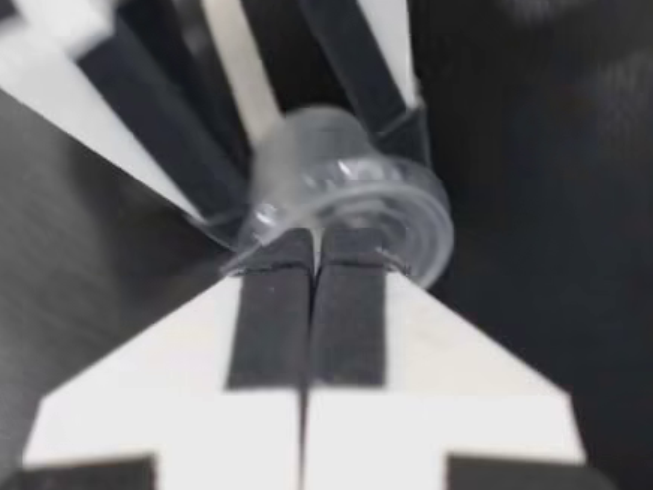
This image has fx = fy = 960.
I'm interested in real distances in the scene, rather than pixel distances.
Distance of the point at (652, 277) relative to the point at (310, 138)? 76 mm.
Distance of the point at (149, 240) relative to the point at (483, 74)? 90 mm.
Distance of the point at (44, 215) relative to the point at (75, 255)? 15 mm.
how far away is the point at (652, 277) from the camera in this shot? 197 mm.
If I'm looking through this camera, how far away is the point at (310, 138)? 186 mm.
